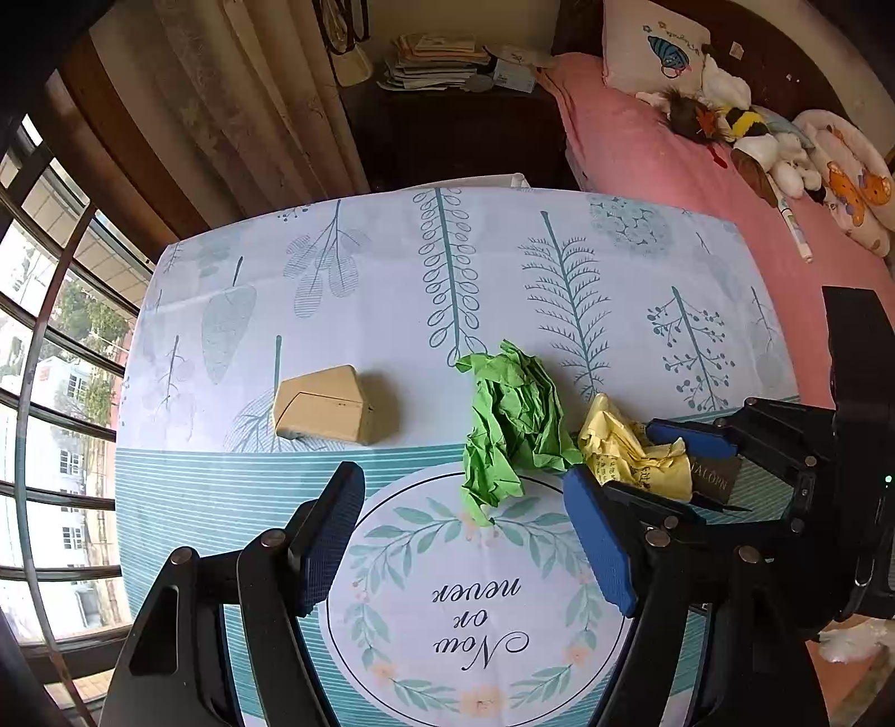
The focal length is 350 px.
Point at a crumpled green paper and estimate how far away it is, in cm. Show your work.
Position in the image: (514, 419)
Endpoints: (464, 445), (561, 407)
Span in the image = √((561 − 464)² + (445 − 407)²) = 104 px
Real span ≈ 6.6 cm
Distance = focal length × real span / span in the image = 350 × 6.6 / 104 = 22.2 cm
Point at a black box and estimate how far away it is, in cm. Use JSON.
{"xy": [716, 475], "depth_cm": 19.9}
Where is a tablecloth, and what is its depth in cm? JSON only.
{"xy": [391, 279], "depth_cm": 29.0}
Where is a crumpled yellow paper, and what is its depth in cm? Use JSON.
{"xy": [632, 453], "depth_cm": 18.8}
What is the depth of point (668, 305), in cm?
28.3
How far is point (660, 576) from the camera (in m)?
0.064
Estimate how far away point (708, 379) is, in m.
0.261
